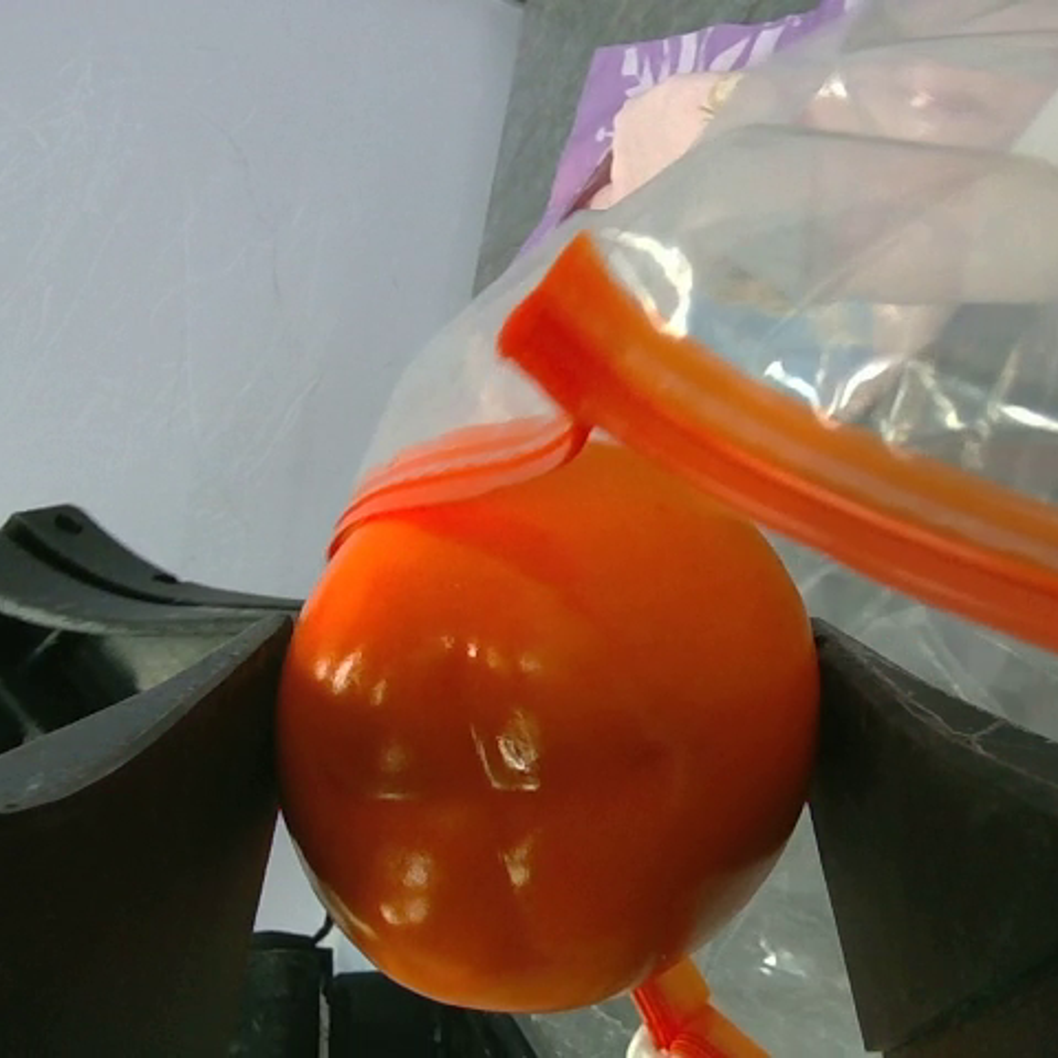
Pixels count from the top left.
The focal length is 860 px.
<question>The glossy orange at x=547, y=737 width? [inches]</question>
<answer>About 2.9 inches.</answer>
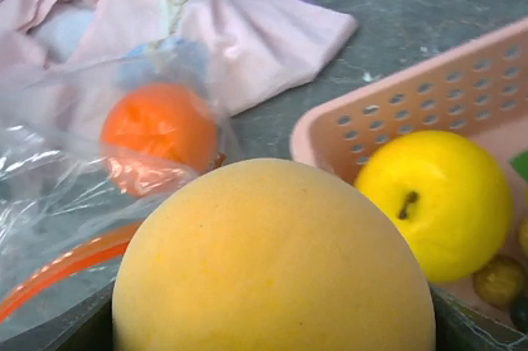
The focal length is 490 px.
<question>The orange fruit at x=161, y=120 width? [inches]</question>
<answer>About 2.9 inches.</answer>
